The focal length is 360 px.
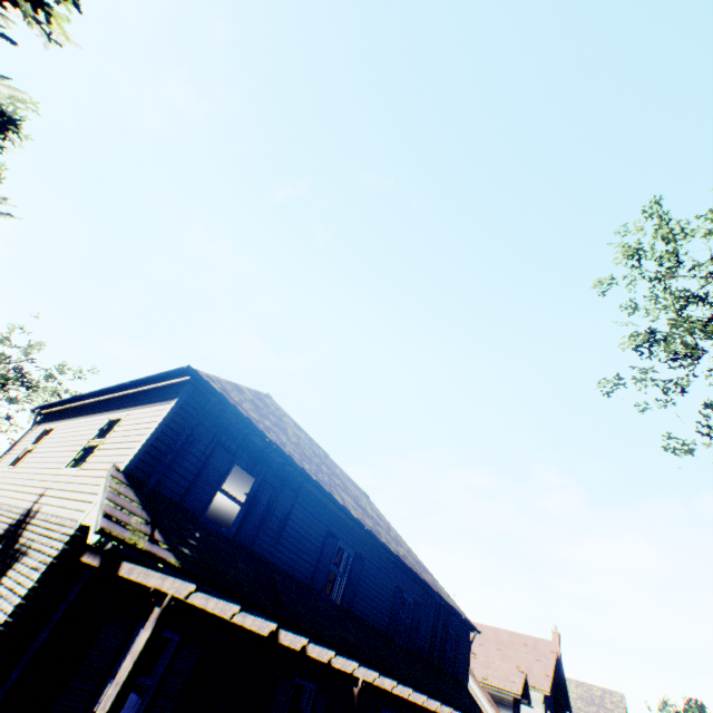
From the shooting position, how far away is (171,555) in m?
6.35

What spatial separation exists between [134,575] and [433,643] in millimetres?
15735

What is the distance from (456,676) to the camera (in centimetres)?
1681

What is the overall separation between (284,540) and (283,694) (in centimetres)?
356

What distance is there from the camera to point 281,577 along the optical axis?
931 centimetres

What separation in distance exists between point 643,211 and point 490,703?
2887 centimetres

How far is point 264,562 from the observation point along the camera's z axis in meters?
9.16

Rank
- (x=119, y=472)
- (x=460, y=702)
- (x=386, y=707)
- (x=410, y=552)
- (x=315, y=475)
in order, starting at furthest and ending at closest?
(x=410, y=552), (x=460, y=702), (x=386, y=707), (x=315, y=475), (x=119, y=472)

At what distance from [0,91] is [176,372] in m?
5.36

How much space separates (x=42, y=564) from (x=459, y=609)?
18.8 metres

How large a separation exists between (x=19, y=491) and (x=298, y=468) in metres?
7.03

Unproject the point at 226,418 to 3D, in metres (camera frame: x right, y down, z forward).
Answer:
(-3.29, 1.57, 9.03)

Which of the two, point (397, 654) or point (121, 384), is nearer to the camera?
point (121, 384)

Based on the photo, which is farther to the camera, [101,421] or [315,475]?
[315,475]

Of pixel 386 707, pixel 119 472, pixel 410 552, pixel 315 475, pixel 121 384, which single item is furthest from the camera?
pixel 410 552

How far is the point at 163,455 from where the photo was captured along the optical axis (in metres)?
7.62

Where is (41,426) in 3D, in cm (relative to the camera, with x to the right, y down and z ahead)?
(-1145, 253, 1297)

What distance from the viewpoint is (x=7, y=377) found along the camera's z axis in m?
41.2

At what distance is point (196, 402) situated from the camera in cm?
844

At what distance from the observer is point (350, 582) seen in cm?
1180

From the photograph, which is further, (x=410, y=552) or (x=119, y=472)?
(x=410, y=552)

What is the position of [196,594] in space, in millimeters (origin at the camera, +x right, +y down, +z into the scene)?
(-2361, 3513, 5266)

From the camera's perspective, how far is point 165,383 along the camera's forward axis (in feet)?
28.9
